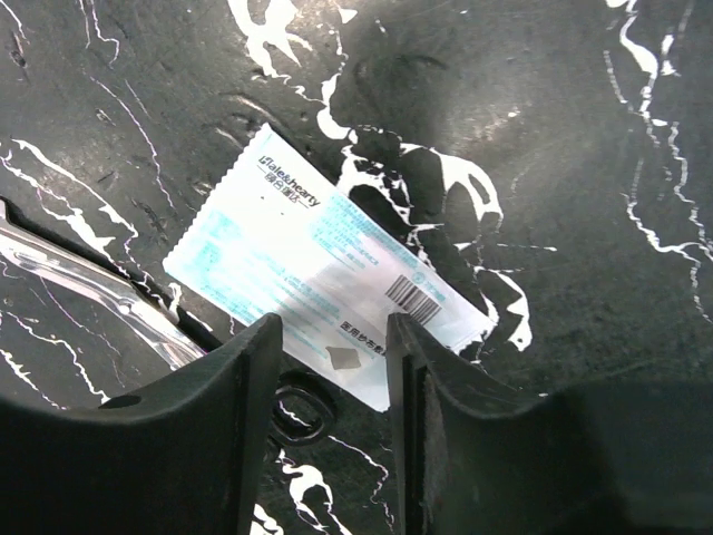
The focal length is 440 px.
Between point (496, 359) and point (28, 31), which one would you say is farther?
point (496, 359)

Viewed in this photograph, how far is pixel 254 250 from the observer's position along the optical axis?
14.5cm

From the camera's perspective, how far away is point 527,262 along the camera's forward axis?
0.473 ft

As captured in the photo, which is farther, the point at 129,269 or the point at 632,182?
the point at 129,269

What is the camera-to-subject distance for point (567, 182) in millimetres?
132

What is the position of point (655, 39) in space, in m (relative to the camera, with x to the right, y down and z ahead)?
(0.078, -0.061, 0.114)

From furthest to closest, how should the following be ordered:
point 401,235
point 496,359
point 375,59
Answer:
point 496,359, point 401,235, point 375,59

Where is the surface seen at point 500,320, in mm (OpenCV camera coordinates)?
(51, 17, 155)

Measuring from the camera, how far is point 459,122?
0.125 meters

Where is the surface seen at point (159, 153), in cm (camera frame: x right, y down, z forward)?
(-6.0, -3.6, 13.3)

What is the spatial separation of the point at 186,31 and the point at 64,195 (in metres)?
0.068

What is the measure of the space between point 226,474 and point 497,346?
0.366 ft

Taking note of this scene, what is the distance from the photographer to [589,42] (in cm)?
11.4

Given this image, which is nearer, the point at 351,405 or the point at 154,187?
the point at 154,187

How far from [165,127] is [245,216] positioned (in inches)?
1.37

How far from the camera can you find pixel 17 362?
0.175m

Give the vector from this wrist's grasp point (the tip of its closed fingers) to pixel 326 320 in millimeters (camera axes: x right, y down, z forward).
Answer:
(-3, 1, 8)

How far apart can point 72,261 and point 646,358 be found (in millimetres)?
207

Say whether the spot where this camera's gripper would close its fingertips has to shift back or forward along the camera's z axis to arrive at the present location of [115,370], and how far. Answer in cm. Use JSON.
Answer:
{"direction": "forward", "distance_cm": 2.5}

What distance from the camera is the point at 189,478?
6.1cm

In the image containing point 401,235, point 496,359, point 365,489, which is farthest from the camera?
point 365,489

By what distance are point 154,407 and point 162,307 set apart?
0.325 feet

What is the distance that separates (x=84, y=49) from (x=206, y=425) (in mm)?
114

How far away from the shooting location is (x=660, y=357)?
0.159 metres

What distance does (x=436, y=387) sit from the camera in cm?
8.1

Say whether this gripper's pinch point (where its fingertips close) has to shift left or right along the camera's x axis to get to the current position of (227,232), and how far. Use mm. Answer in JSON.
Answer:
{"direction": "left", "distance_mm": 34}

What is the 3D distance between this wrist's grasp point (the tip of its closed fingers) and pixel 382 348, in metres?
0.024
